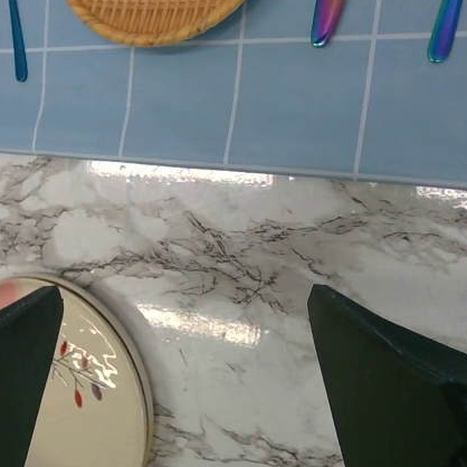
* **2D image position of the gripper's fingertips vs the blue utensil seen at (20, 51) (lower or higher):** lower
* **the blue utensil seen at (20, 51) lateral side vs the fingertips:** left
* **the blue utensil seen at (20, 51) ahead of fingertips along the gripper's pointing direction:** 0.267 m
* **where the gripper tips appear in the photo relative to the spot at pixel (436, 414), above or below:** above
